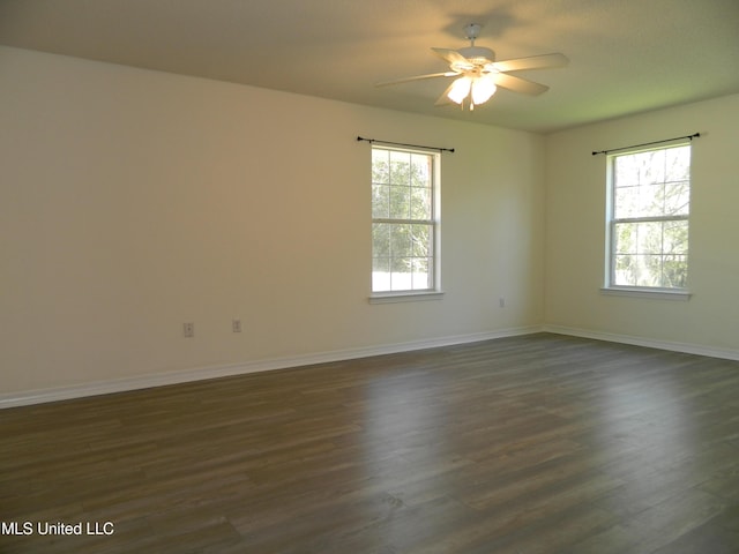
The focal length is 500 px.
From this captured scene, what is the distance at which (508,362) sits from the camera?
4.81 m

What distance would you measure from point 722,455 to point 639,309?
331 cm

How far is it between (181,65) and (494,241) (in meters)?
3.95

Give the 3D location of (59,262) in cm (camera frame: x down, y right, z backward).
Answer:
(-11, -230, -370)

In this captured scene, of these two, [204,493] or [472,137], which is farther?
[472,137]

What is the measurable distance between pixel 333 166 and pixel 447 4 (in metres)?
2.18

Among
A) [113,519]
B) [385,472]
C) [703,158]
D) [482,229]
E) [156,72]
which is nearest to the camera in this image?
[113,519]

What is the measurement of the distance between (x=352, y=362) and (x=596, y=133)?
13.1ft

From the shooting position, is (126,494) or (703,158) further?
(703,158)

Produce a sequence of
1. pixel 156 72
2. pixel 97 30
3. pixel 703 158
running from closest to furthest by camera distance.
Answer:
pixel 97 30 < pixel 156 72 < pixel 703 158

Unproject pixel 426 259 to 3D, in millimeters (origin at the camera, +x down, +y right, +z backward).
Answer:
(-203, 648, -5652)

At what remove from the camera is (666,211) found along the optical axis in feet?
17.6

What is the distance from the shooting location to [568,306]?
641cm

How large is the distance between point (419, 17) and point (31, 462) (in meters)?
3.34

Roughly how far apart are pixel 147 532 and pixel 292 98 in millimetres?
3787

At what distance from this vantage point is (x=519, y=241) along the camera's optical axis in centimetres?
638

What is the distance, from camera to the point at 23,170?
3566 millimetres

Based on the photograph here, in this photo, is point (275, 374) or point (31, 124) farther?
point (275, 374)

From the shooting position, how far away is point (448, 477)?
7.83 ft

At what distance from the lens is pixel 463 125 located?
19.0 feet

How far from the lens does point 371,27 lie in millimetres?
3227

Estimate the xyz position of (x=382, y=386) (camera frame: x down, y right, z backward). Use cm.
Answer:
(88, 11, -400)

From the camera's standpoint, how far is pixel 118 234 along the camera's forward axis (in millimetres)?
3904
